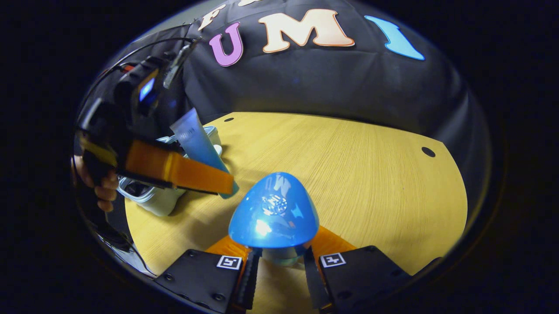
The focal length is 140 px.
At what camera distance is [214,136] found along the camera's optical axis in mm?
379

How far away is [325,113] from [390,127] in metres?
0.288

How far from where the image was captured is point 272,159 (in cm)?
34.0

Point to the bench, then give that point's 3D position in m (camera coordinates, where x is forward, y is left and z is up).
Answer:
(349, 166), at (0.280, -0.151, -0.012)

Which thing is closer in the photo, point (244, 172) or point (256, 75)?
point (244, 172)

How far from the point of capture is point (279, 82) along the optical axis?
1.777 feet

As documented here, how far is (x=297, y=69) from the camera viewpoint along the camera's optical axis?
45.9cm

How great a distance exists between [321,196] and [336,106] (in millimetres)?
445

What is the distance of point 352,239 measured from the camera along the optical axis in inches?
5.89

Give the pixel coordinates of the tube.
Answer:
[196, 139]

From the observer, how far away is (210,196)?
25.7cm

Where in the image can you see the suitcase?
(150, 198)

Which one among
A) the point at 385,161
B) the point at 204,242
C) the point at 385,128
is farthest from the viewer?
the point at 385,128

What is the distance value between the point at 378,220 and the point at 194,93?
4.604ft

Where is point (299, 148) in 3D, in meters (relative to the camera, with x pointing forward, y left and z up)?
(0.370, -0.051, 0.041)

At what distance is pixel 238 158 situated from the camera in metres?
0.369

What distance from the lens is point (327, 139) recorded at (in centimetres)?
38.6

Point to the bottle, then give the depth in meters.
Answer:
(274,214), 0.072 meters

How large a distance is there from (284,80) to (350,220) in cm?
62.2

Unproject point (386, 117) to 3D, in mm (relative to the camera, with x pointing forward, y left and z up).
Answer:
(407, -413, 193)

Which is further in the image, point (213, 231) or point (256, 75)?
point (256, 75)
